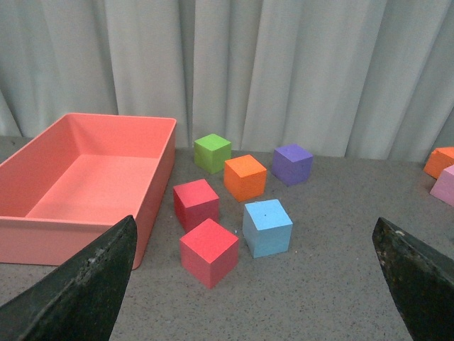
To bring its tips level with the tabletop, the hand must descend 11 inches.
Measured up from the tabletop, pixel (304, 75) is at 8 inches.
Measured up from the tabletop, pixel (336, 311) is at 0 inches.
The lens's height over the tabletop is 14 inches.
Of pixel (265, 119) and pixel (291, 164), pixel (291, 164) is lower.
